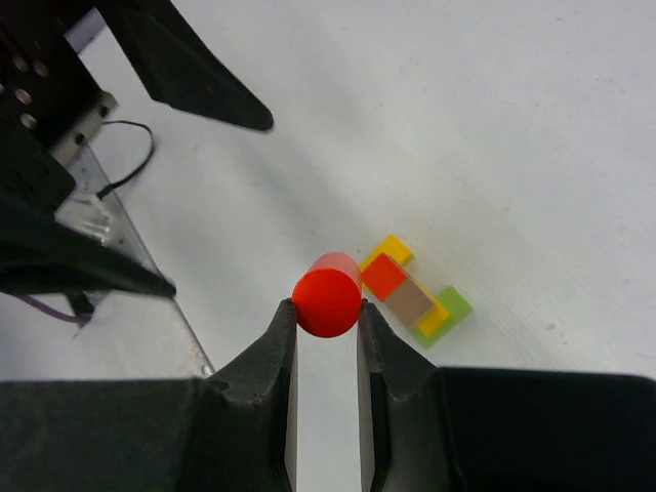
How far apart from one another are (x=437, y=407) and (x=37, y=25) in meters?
0.221

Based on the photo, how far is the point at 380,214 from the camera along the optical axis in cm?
36.9

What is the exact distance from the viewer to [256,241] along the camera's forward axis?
0.406 meters

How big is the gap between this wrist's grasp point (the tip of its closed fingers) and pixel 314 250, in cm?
23.6

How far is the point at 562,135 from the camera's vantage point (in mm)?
330

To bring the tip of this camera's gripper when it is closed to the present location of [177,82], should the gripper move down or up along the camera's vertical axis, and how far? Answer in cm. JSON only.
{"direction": "up", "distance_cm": 10.2}

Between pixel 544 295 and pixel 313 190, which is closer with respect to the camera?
pixel 544 295

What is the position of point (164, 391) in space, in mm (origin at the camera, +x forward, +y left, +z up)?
(34, 15, -12)

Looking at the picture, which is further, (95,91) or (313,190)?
(313,190)

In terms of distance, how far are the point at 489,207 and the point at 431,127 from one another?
0.302ft

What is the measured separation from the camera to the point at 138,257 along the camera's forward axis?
1.460 feet

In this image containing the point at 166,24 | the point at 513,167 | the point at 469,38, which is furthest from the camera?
the point at 469,38

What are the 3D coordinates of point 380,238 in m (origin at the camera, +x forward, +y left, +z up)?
(0.365, -0.040, 0.013)

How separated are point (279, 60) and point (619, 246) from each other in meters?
0.373

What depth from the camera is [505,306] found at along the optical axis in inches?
12.75

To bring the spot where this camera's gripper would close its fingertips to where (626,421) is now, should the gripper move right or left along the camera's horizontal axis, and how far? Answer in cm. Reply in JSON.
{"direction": "right", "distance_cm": 2.5}

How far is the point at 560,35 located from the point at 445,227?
19.4 centimetres

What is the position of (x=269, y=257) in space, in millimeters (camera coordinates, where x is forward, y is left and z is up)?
(397, 66, -5)

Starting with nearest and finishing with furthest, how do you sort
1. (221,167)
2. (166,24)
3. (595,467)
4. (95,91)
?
(595,467) → (166,24) → (95,91) → (221,167)

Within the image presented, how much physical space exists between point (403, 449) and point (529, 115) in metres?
0.355

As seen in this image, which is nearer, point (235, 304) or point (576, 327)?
point (576, 327)

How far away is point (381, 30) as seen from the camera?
0.405m

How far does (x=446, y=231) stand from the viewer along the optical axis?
348 mm

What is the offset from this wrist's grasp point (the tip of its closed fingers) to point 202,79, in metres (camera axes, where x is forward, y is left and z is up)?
(0.041, 0.062, 0.100)

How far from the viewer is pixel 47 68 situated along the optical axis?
0.187 metres

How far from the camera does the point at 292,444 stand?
0.093 metres

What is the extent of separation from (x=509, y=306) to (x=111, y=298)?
414mm
